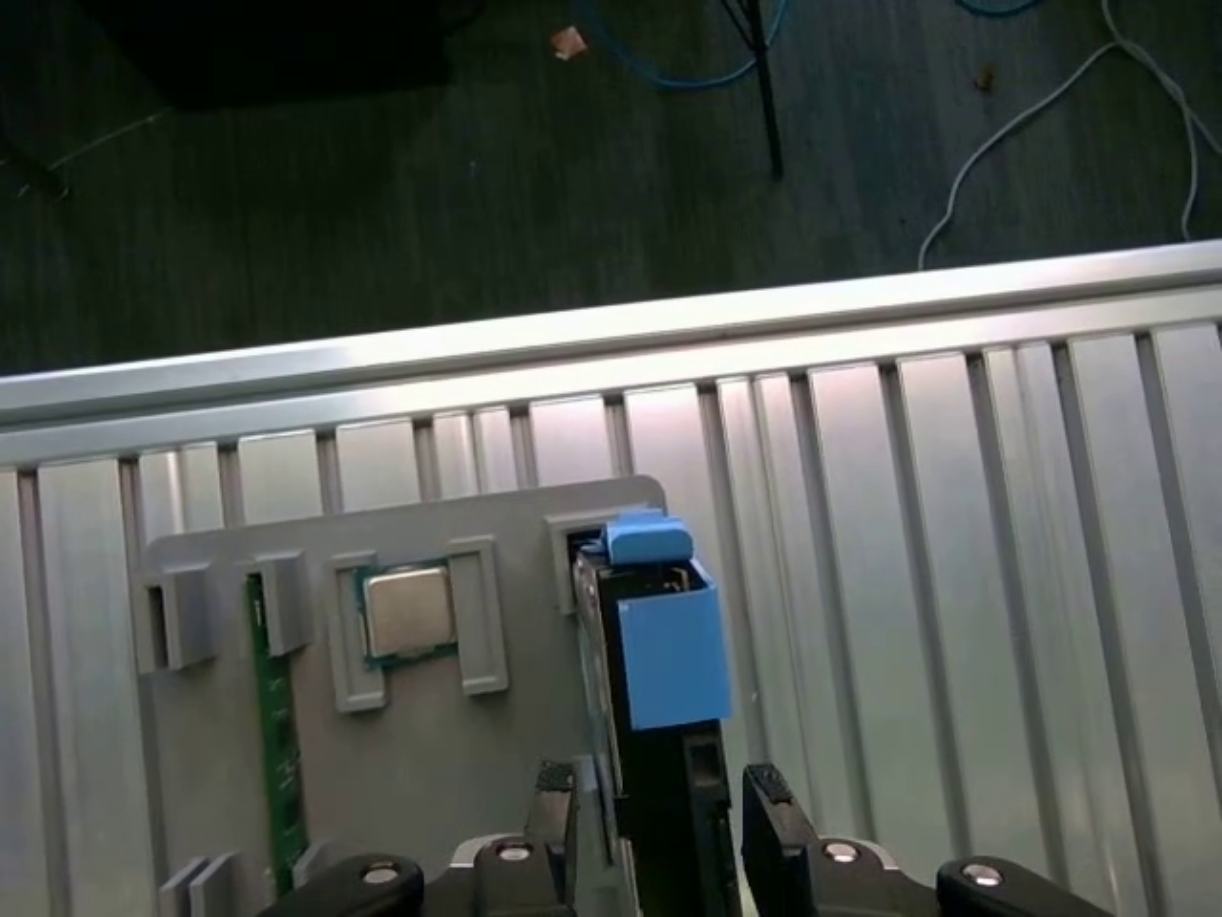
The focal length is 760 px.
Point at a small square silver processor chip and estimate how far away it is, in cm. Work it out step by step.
Position in the image: (409, 612)
Edge pixels: (403, 567), (413, 656)
Span in pixels = √((413 - 403)² + (656 - 567)²) = 90 px
True span ≈ 3.4 cm
Distance = focal length · true span / span in pixels = 760 · 3.4 / 90 = 28.7 cm
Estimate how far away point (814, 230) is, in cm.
116.5
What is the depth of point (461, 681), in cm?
29.4
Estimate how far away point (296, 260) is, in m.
1.10
